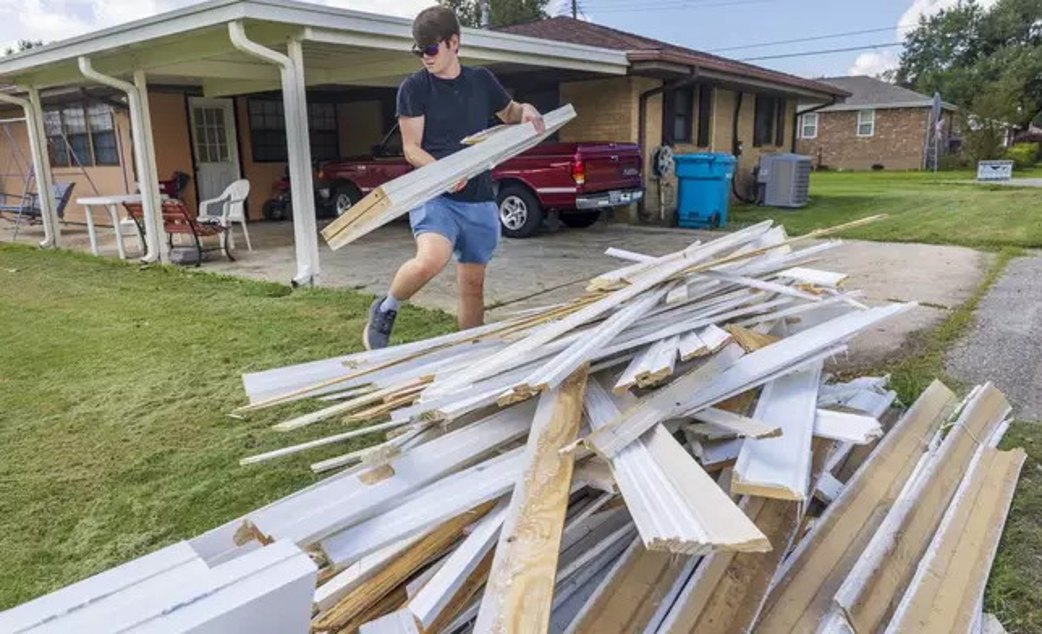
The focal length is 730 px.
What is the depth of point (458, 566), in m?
1.613
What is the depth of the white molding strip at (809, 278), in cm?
341.6
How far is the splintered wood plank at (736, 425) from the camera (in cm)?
201.7
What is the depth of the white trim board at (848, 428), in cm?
212.7
